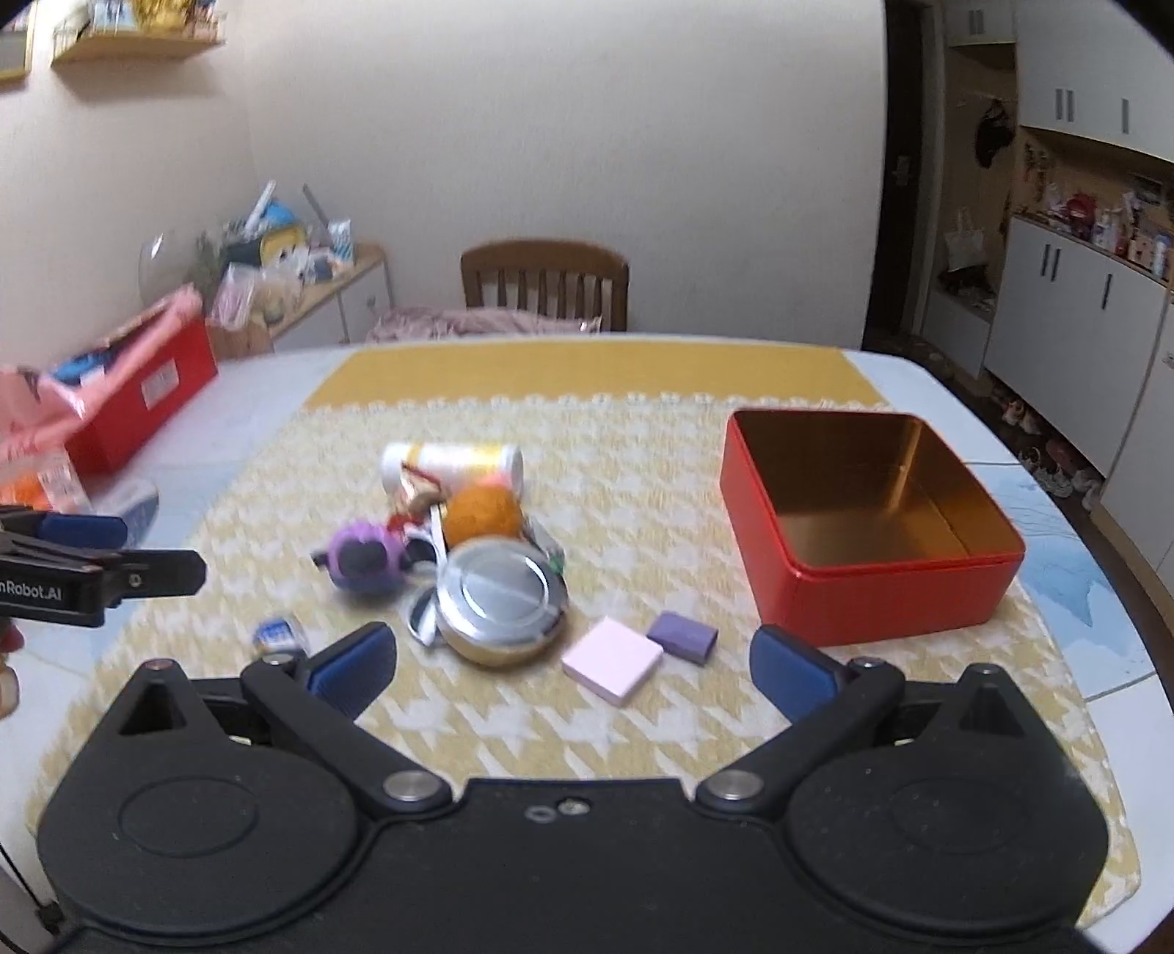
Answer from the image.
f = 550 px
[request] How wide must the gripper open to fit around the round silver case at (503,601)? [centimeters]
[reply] 7.5 cm
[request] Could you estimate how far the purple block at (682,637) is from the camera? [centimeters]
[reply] 30.3 cm
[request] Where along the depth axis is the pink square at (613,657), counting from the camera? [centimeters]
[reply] 29.5 cm
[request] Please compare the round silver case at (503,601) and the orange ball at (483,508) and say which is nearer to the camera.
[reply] the round silver case
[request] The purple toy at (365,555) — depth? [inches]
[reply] 12.6 in
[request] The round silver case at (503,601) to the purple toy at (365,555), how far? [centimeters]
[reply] 9.5 cm
